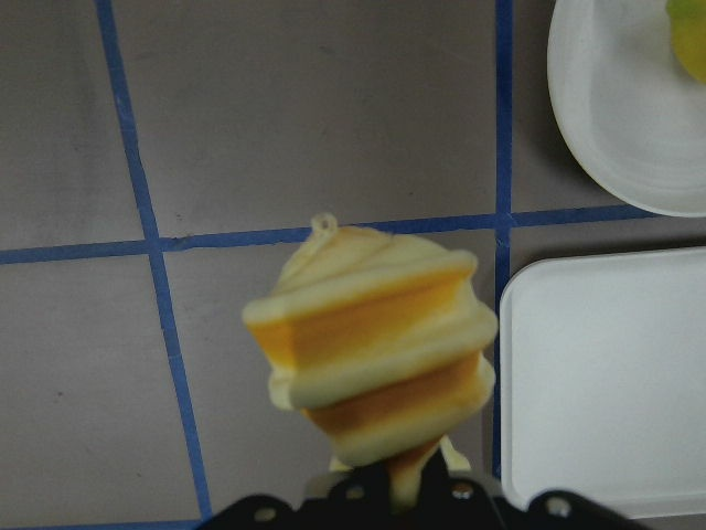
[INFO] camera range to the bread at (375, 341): 11.3 cm
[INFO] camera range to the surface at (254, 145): 33.0 cm
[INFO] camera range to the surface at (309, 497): 12.2 cm
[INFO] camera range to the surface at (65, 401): 39.1 cm
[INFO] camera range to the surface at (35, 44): 31.2 cm
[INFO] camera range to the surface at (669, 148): 32.3 cm
